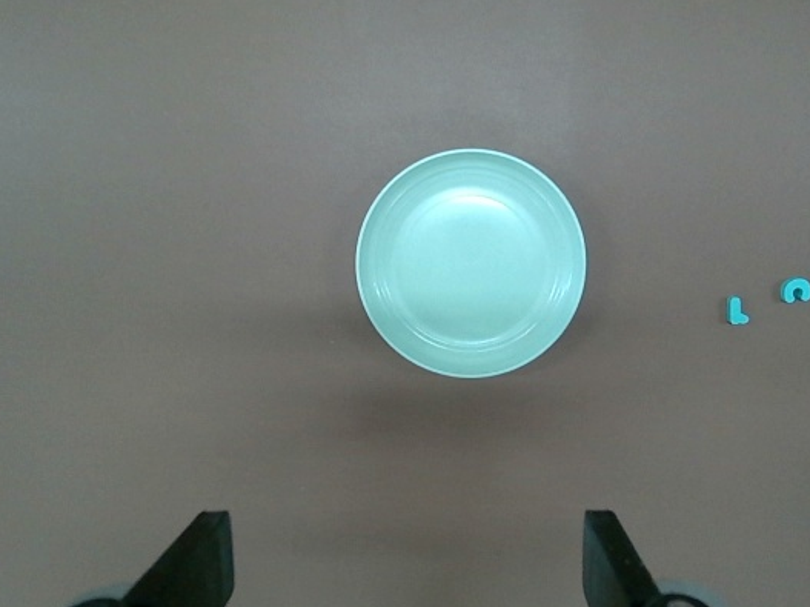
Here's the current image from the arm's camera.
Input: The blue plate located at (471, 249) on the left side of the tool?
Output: No.
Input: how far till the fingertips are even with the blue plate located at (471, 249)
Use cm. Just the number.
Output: 37.3
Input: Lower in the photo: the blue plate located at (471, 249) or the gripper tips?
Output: The gripper tips.
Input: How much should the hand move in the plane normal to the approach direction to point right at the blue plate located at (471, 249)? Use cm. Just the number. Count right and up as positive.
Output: 3.1, 7.3
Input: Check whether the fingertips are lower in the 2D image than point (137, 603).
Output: No.
